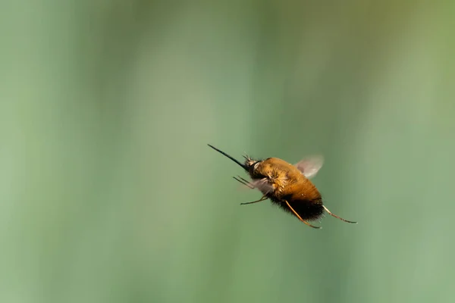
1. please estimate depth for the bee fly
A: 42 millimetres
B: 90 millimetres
B: 90 millimetres
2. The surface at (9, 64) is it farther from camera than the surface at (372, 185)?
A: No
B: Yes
A: No
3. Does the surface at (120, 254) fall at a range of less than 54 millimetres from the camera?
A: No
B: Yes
A: No
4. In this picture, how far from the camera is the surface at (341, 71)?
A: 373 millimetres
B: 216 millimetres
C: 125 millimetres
C: 125 millimetres
